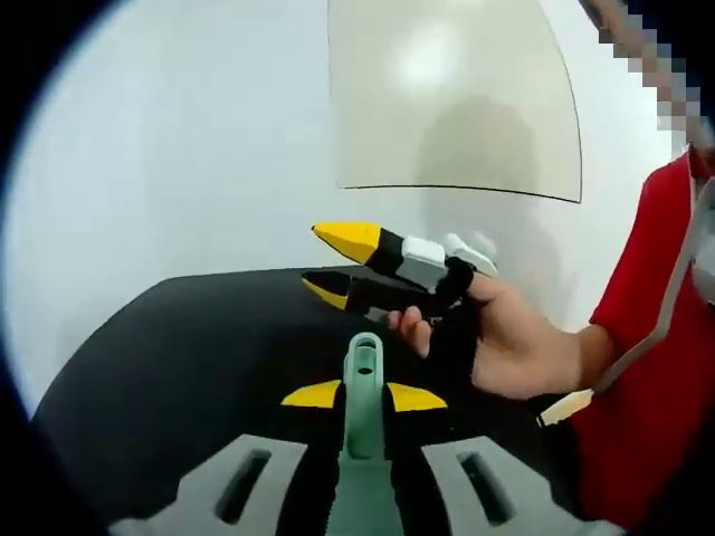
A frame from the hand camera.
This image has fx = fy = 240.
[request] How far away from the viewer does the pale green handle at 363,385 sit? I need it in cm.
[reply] 11.9 centimetres
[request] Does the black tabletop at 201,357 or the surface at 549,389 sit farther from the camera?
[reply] the black tabletop at 201,357
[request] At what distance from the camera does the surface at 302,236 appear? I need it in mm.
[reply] 450 millimetres
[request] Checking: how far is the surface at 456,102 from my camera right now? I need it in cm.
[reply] 32.9 centimetres
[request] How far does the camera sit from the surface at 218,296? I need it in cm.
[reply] 36.4 centimetres
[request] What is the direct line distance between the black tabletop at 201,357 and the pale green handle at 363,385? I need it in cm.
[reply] 21.9 centimetres
